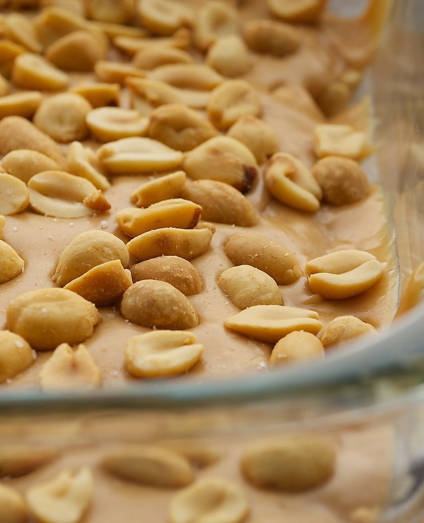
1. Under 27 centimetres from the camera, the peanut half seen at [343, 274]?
Yes.
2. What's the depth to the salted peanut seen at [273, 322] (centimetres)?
About 17.9 centimetres.
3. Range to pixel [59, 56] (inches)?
About 10.0 inches from the camera.
